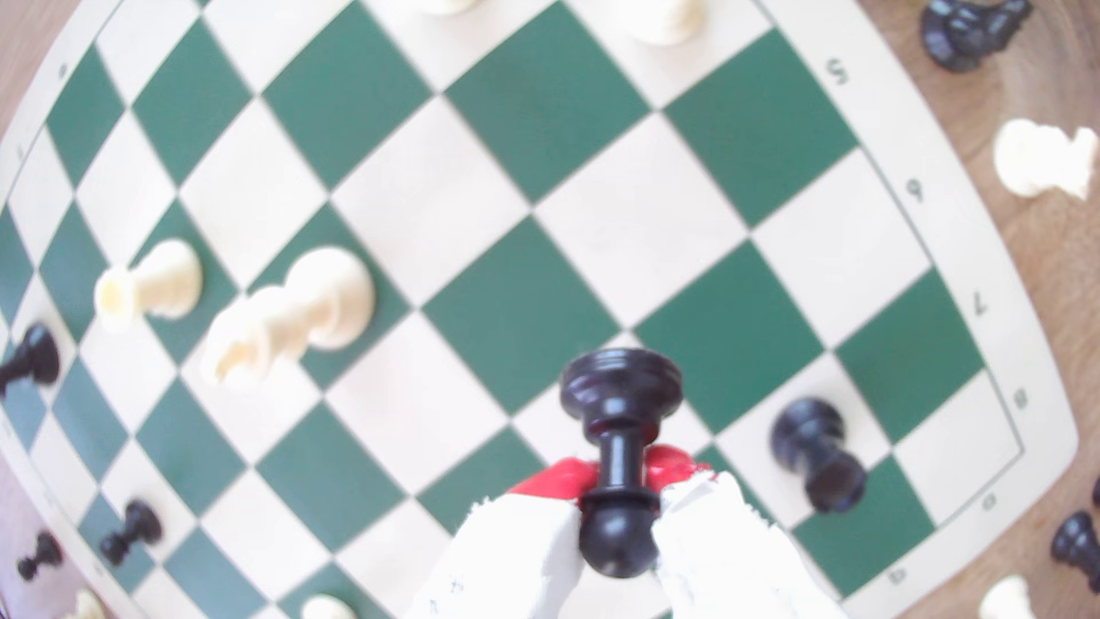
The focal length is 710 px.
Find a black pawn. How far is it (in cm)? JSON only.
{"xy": [619, 416], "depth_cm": 10.2}
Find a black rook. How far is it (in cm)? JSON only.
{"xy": [818, 455], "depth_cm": 15.2}
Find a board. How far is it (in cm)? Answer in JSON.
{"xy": [535, 107], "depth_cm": 16.1}
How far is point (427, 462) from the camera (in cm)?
18.4
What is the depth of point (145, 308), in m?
0.155
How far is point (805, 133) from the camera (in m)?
0.159
